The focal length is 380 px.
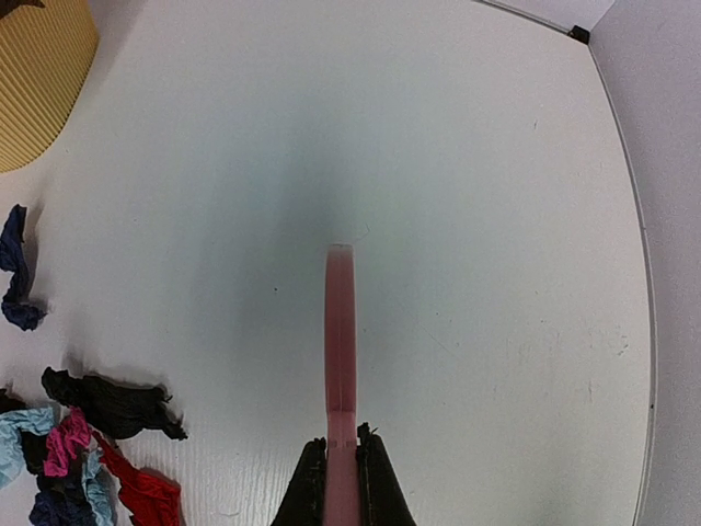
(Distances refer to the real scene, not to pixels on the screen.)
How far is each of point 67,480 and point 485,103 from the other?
47.1 cm

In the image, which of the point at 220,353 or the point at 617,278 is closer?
the point at 220,353

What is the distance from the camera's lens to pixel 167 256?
0.826 ft

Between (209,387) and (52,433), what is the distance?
12.7 centimetres

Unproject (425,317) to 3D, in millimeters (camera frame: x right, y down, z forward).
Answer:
(59, 38, 264)

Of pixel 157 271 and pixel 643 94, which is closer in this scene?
pixel 157 271

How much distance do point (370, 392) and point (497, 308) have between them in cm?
11.7

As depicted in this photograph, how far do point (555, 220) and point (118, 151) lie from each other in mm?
386

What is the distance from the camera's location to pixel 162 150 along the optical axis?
273 millimetres

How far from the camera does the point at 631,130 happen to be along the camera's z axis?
0.351 m

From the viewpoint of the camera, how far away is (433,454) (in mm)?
239

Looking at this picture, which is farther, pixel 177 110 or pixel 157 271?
pixel 177 110

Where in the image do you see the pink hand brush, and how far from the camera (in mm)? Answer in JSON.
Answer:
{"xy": [341, 339], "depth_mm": 109}

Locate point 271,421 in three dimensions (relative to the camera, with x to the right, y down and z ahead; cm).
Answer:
(-4.8, 10.5, 23.2)

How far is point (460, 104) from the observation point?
323 millimetres

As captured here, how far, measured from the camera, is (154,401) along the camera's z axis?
0.218 meters

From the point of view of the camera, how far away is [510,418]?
0.826 feet

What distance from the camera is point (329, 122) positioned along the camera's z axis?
0.298 m
